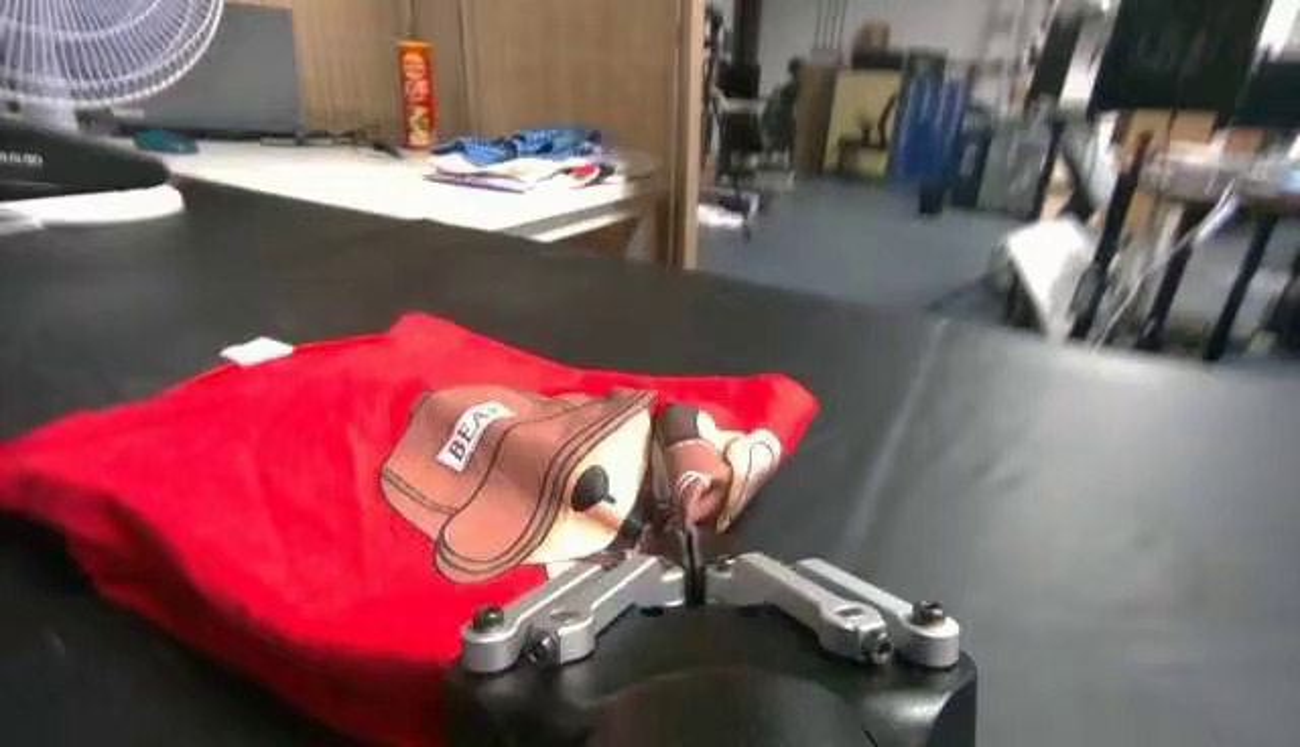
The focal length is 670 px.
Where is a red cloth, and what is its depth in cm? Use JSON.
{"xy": [206, 488], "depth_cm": 22.9}
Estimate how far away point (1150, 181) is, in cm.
182.0
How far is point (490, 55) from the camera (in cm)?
145.3
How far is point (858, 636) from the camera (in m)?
0.144
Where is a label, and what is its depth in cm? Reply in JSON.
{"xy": [484, 413], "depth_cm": 25.4}
